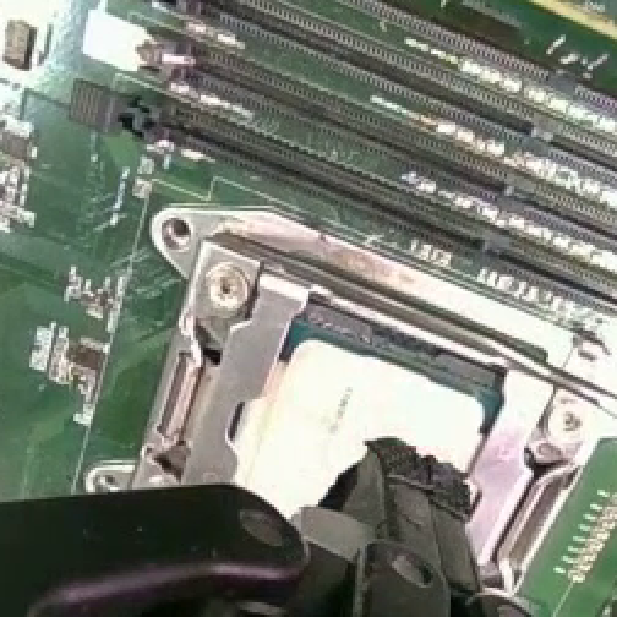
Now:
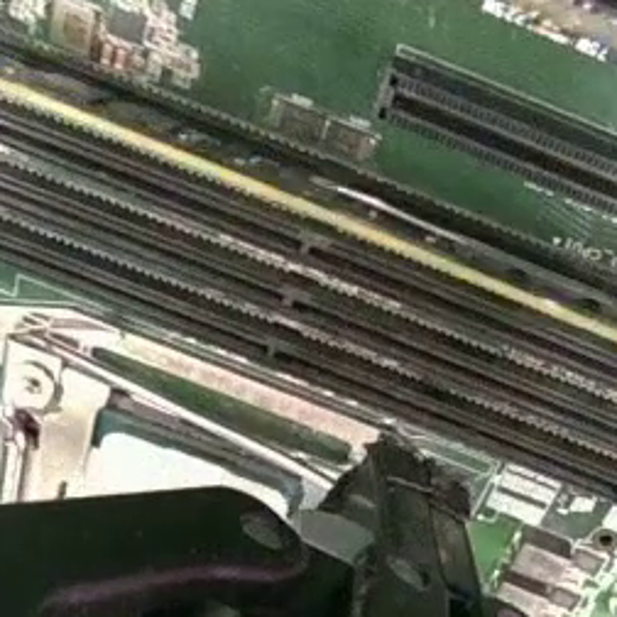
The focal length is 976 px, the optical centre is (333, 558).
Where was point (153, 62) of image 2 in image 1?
out of view
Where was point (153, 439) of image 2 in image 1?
[348, 348]
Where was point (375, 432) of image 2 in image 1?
[573, 338]
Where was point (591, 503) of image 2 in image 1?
out of view
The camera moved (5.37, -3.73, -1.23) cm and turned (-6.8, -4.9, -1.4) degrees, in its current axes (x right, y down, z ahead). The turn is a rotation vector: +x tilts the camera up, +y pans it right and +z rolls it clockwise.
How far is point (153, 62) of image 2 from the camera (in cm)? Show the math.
In image 1: out of view, so can't triangulate
Depth: about 15.3 cm
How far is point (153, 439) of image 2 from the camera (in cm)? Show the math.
In image 1: (348, 348)
Lens distortion: small
Without the rotation = (348, 348) rotated by (6.8, 4.9, 1.4) degrees = (441, 223)
Disparity in x = 441 - 153 = 288 px
Pixels from centre = 441 - 333 = 108 px
Depth = (focal length * move right - pixels from centre * move ahead) / disparity = (976 * 5.37 - 108 * (-1.23)) / 288 = (5241.12 - (-132.84)) / 288 = 5373.96 / 288 = 18.7 cm
